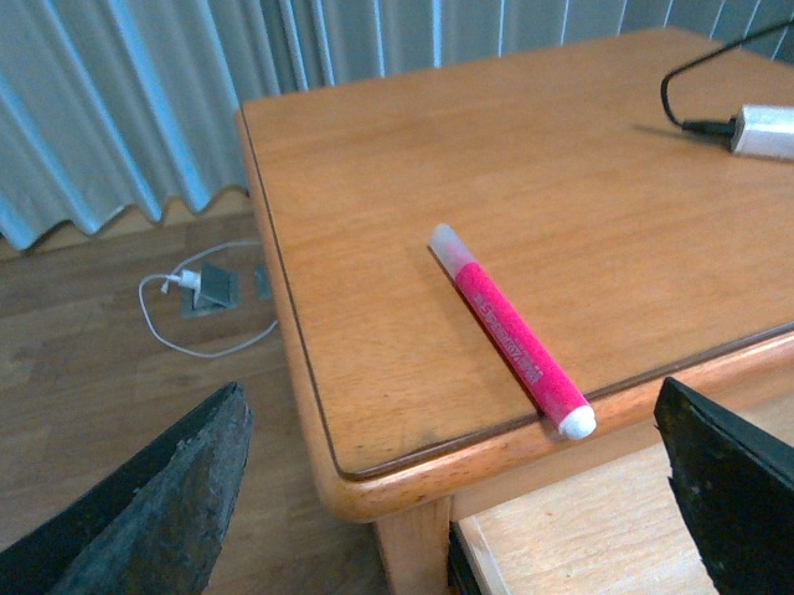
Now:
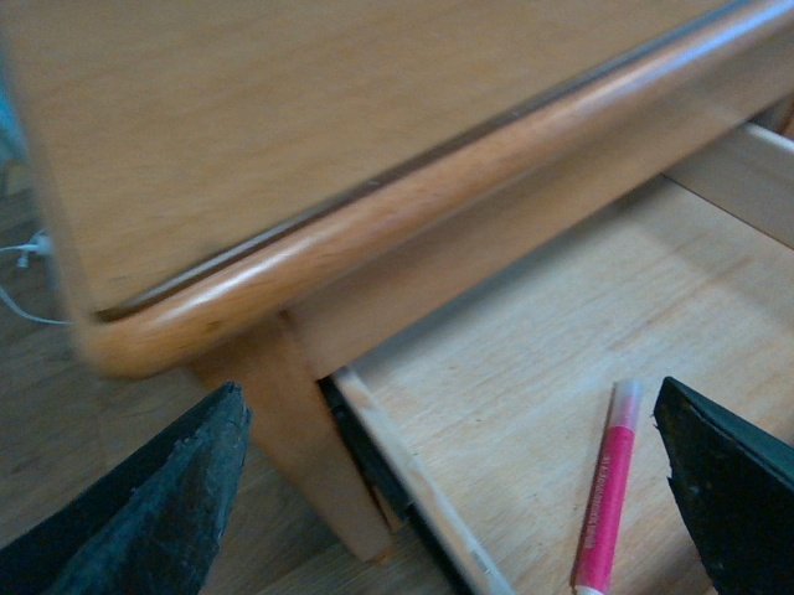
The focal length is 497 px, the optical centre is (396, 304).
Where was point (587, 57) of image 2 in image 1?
[742, 319]
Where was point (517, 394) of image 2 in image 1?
[608, 560]
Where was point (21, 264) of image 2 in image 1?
[163, 290]
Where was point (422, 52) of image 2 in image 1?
[597, 279]
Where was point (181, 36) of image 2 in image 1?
[398, 211]
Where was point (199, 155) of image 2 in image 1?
[417, 342]
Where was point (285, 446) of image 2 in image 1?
[407, 567]
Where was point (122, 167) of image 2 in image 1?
[357, 338]
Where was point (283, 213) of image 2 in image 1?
[484, 420]
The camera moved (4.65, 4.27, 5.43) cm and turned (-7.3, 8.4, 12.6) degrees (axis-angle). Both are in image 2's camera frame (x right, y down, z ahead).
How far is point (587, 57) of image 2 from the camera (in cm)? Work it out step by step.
Same point in image 1: (742, 319)
Lens distortion: small
Corrected for the turn = (742, 319) rotated by (7.3, -8.4, -12.6) degrees = (636, 194)
Parallax in y = 194 - 57 = 137 px
Pixels from centre = 194 - 304 = -110 px
Depth = (focal length * move down - pixels from centre * move ahead) / parallax = (497 * 4.27 - (-110) * 5.43) / 137 = (2122.19 - (-597.3)) / 137 = 2719.49 / 137 = 19.9 cm
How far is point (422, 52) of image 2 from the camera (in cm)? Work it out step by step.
Same point in image 1: (597, 279)
Lens distortion: small
Corrected for the turn = (597, 279) rotated by (7.3, -8.4, -12.6) degrees = (503, 183)
Parallax in y = 183 - 52 = 131 px
Pixels from centre = 183 - 304 = -121 px
Depth = (focal length * move down - pixels from centre * move ahead) / parallax = (497 * 4.27 - (-121) * 5.43) / 131 = (2122.19 - (-657.03)) / 131 = 2779.22 / 131 = 21.2 cm
